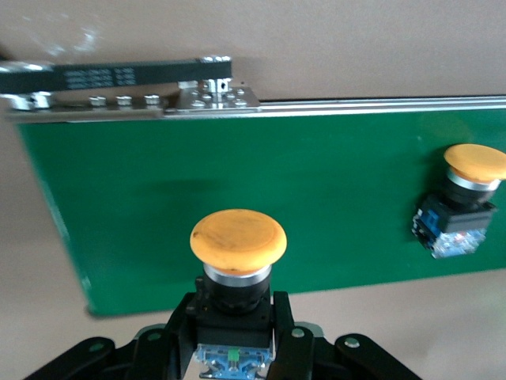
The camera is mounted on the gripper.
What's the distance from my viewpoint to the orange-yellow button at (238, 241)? About 4.6 in.
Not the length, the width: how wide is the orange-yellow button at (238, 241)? 1.4 in
